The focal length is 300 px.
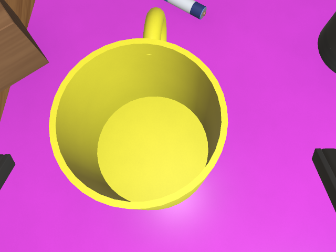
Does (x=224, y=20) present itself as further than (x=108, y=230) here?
Yes

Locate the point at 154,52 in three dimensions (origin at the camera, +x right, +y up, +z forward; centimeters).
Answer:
(-0.7, 3.8, 15.8)

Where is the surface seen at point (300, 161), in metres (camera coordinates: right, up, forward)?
(0.092, -0.025, 0.206)

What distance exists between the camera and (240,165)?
20.7 centimetres

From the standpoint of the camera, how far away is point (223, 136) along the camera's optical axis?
13.6 cm

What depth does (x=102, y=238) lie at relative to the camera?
0.198 m

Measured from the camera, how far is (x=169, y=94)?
21.1 cm

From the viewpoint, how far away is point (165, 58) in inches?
6.34

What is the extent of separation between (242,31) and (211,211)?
0.139 m

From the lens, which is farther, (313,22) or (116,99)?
(313,22)

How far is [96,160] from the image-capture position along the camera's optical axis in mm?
203

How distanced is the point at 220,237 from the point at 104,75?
124 millimetres

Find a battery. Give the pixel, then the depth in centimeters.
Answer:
(190, 7), 23.2 centimeters

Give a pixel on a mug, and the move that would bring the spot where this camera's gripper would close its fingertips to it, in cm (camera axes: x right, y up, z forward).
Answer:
(139, 122), offset (-1.8, 1.3, 11.1)

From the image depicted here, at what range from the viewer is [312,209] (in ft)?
0.646

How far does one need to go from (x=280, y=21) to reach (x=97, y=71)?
0.156 meters

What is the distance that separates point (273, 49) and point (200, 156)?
0.337 feet

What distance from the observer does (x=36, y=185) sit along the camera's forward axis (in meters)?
0.209
